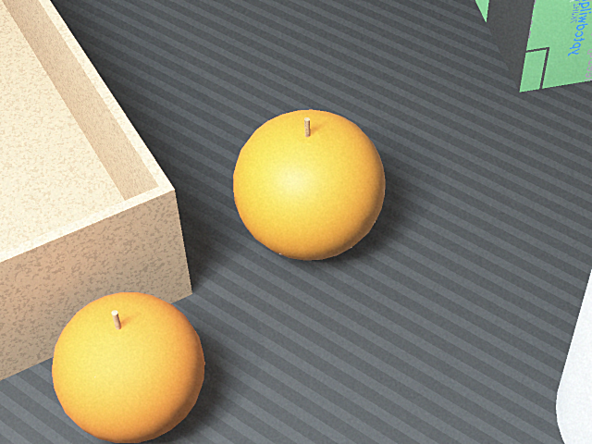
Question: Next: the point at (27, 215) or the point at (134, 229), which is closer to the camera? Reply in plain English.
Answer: Closer: the point at (134, 229)

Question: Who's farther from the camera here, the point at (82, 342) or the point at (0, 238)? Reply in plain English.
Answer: The point at (0, 238), I'd say.

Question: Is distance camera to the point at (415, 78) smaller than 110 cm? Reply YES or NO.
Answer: YES

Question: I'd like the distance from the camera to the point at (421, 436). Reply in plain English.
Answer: The depth is 48 cm.

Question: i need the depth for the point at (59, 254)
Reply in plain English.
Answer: I'd say 47 cm.

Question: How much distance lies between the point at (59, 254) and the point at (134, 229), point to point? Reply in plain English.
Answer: 3 cm or so.

